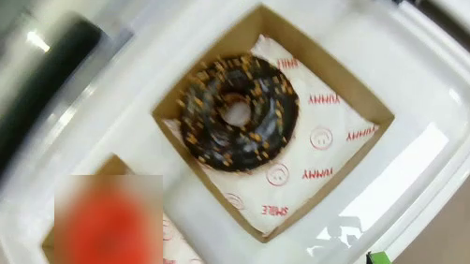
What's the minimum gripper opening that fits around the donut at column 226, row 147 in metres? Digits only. 0.089
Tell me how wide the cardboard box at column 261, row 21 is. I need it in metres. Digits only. 0.140
